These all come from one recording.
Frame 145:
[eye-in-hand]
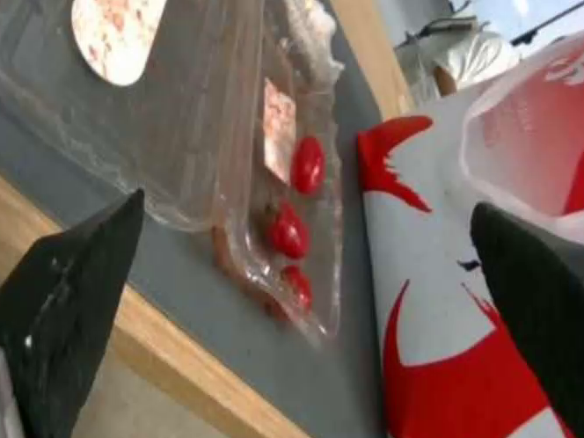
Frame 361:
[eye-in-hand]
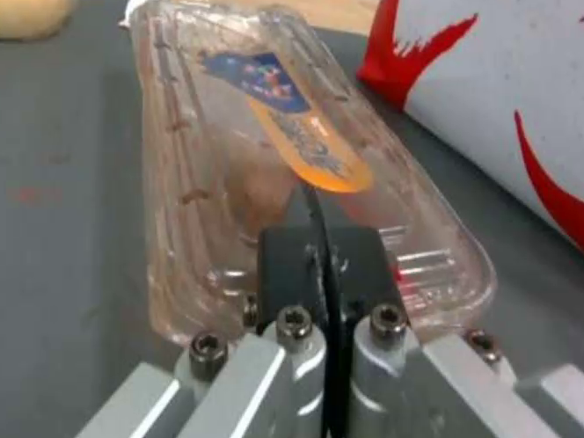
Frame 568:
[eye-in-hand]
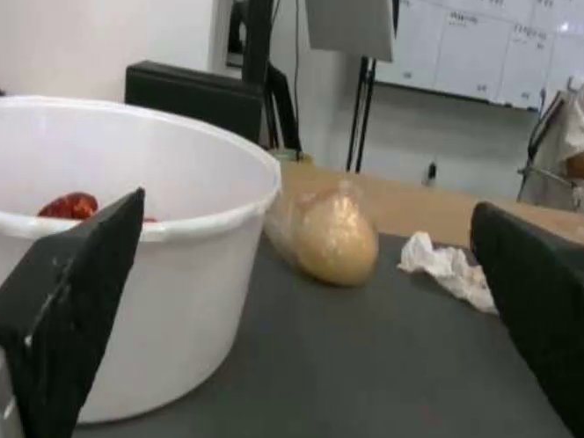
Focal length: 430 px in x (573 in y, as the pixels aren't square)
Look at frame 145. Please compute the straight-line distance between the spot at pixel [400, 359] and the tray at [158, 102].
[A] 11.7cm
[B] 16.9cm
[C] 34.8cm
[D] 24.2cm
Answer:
D
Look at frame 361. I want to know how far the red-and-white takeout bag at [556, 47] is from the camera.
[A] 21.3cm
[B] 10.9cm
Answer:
A
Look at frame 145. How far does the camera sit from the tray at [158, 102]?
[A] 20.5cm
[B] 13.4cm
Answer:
A
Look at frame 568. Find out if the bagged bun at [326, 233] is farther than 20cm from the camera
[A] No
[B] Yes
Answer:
B
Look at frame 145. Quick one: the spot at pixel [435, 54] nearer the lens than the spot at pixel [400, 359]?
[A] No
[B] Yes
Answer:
A
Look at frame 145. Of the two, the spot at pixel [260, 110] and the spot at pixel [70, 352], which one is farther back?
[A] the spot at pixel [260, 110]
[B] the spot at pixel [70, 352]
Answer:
A
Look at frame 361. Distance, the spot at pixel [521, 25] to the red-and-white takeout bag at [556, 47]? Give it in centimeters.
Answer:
2.0cm
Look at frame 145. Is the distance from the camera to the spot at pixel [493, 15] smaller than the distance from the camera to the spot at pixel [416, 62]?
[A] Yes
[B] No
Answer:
B
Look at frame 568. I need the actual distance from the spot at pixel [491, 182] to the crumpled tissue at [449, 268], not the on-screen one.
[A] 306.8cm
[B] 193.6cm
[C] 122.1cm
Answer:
A
